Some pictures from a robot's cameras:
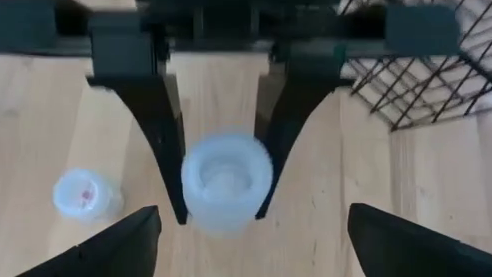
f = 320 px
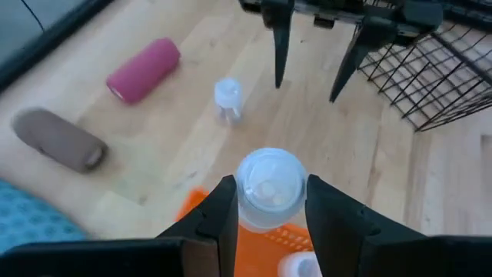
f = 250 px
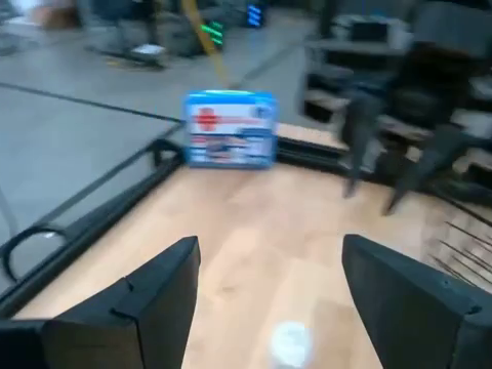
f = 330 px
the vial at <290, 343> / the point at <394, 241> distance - 26 centimetres
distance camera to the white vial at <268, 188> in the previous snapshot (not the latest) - 11 centimetres
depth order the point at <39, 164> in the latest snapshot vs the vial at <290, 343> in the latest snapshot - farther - the point at <39, 164> in the latest snapshot
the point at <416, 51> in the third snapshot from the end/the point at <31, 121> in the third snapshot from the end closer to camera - the point at <416, 51> in the third snapshot from the end
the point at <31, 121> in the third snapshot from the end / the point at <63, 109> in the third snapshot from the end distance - 3 centimetres
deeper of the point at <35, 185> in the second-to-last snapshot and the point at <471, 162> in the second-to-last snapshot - the point at <471, 162> in the second-to-last snapshot
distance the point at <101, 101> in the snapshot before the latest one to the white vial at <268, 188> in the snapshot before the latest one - 33 centimetres
